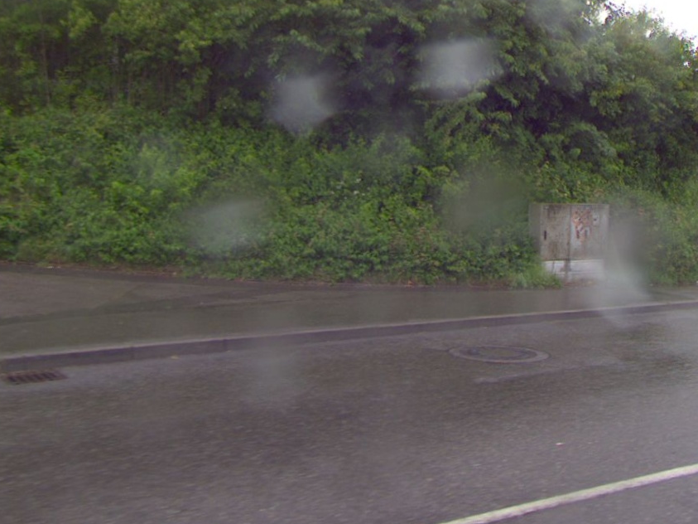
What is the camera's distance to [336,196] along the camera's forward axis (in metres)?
15.4

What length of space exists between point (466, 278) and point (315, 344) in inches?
258

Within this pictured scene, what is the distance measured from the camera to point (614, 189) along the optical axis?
19.1 meters

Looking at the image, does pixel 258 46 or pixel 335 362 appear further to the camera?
pixel 258 46

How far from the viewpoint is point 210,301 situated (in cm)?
1434

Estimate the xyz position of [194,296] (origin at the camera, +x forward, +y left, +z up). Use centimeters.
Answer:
(1442, 265, -56)

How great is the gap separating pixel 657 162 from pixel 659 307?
37.4 ft

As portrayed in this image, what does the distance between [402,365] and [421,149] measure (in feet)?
14.7

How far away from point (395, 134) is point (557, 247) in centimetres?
400

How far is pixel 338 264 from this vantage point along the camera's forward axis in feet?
46.8

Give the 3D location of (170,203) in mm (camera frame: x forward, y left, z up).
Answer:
(14744, 3170, 1010)

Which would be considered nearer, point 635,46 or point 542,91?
point 542,91

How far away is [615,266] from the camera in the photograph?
16.9 meters

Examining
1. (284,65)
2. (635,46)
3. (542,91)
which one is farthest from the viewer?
(635,46)

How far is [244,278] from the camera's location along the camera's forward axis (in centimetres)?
1425

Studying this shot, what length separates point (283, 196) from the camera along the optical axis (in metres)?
15.1

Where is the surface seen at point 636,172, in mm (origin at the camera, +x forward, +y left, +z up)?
(21826, -7879, 2352)

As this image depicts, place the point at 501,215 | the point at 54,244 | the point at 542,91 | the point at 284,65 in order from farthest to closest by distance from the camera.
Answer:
the point at 542,91 > the point at 284,65 > the point at 501,215 > the point at 54,244

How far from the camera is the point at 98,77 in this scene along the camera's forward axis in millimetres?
17620

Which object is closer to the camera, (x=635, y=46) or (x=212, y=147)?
(x=212, y=147)

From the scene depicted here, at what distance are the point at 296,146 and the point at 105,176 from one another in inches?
148

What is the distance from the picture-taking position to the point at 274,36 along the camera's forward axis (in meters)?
16.2

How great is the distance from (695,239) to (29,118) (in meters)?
14.7
